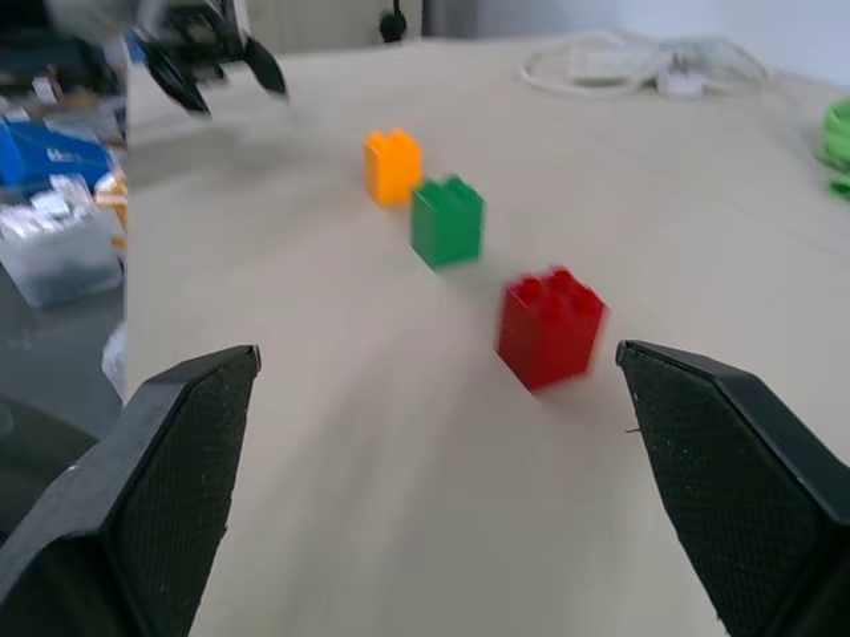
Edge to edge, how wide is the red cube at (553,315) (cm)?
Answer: 4.0 cm
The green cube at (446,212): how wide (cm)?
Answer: 4.1 cm
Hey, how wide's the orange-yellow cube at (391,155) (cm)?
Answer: 4.0 cm
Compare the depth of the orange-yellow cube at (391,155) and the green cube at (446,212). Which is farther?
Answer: The orange-yellow cube
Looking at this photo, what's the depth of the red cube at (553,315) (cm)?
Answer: 21.0 cm
